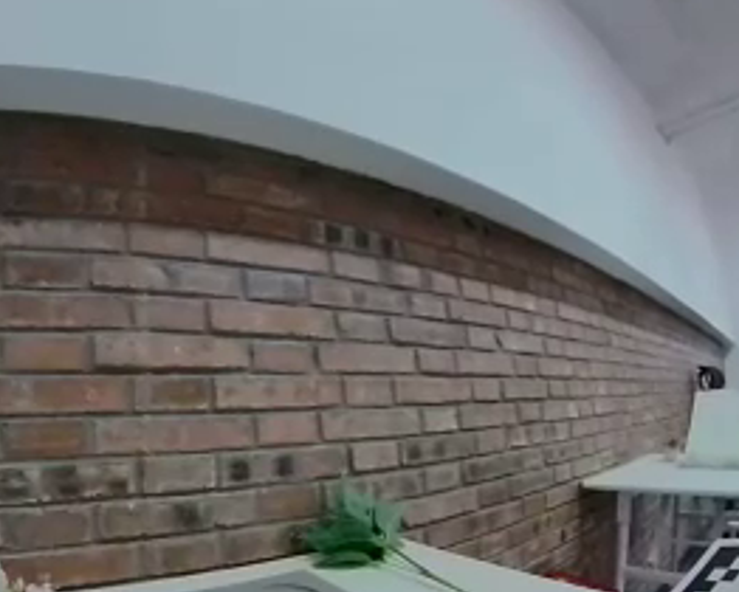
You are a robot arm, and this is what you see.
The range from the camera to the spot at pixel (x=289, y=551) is 58.2 cm.
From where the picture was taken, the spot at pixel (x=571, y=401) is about 132.4 cm away.
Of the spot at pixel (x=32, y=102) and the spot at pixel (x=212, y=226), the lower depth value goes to the spot at pixel (x=32, y=102).
